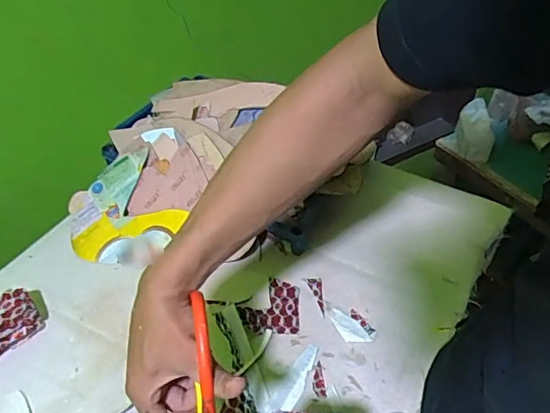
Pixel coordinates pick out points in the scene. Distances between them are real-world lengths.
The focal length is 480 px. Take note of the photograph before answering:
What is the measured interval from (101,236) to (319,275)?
0.323m

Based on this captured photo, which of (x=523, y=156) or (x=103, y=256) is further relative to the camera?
(x=523, y=156)

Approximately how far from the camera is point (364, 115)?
381mm

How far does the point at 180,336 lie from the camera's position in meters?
0.398

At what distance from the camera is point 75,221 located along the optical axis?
28.43 inches

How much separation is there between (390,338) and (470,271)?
0.598 ft

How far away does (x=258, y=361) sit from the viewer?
599 millimetres

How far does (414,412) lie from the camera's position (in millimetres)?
547

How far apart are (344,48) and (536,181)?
3.234 feet

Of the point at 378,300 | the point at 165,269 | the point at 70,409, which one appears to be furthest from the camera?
the point at 378,300

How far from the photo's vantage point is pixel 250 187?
1.278ft

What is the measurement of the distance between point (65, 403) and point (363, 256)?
437mm

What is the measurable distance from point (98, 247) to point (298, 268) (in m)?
0.291

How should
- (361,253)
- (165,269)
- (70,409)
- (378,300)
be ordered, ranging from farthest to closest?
(361,253)
(378,300)
(70,409)
(165,269)

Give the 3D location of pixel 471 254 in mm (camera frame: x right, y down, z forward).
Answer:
(305, 74, 724)

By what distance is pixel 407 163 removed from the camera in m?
1.237

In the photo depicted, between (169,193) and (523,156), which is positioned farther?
(523,156)

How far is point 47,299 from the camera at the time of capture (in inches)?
25.98

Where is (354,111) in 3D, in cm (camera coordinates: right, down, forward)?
(6.3, -7.5, 37.6)

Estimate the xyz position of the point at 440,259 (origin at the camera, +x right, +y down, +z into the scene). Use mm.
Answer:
(257, 82, 724)

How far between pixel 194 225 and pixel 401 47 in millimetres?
212

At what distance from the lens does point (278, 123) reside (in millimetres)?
381

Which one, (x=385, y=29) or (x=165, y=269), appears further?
(x=165, y=269)
